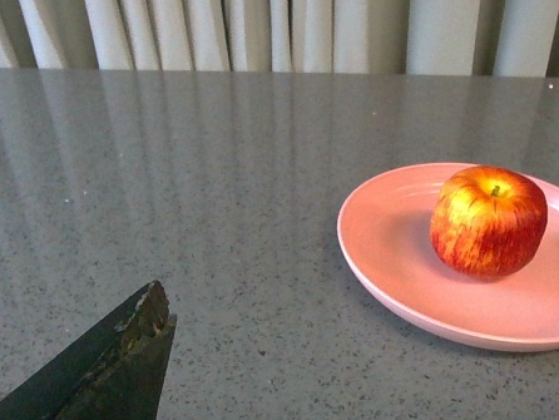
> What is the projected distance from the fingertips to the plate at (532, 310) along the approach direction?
The fingertips would come level with the plate at (532, 310) after a forward move of 15.0 centimeters.
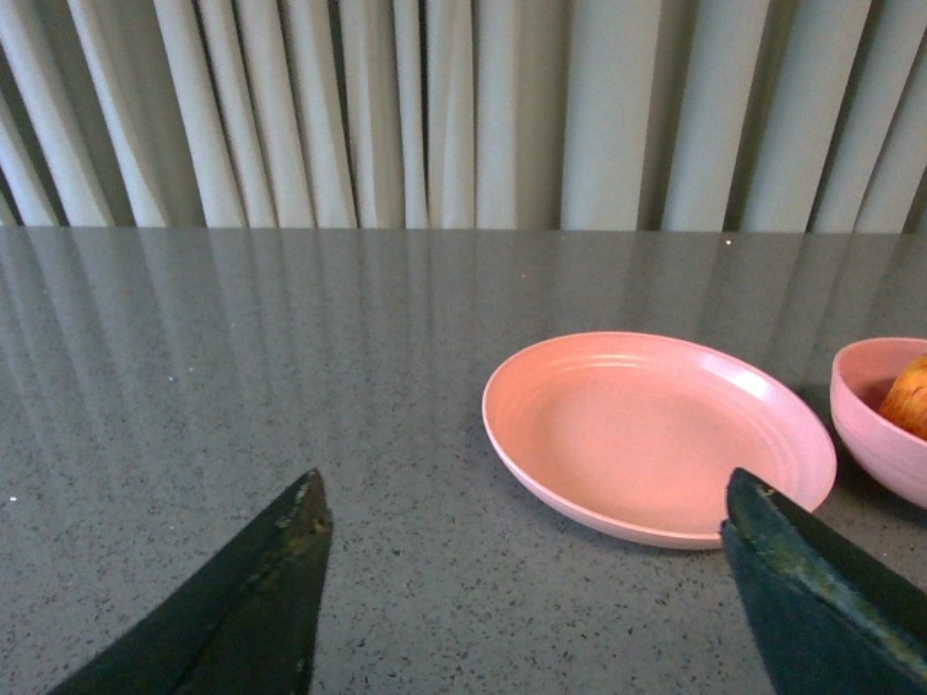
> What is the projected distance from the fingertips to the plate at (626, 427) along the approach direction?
The fingertips would come level with the plate at (626, 427) after a forward move of 21.6 centimeters.
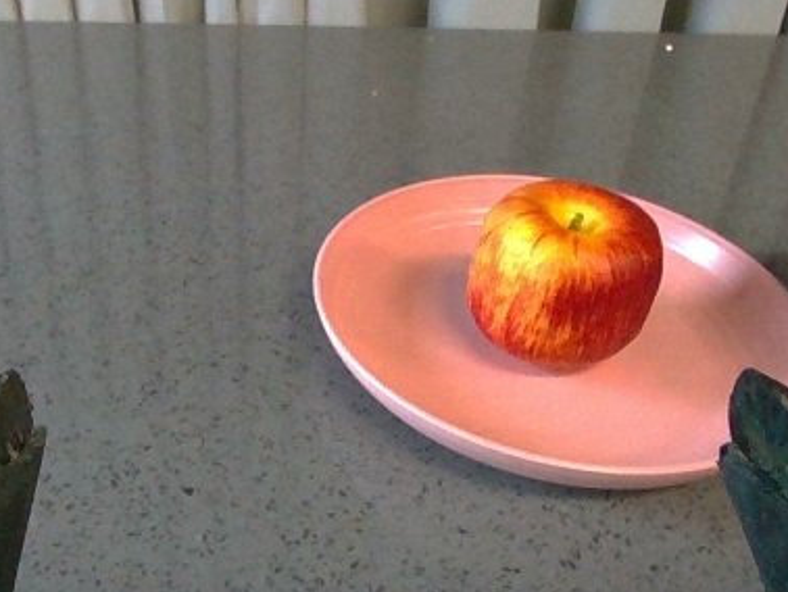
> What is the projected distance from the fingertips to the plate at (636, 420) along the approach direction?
The fingertips would come level with the plate at (636, 420) after a forward move of 15.0 centimeters.
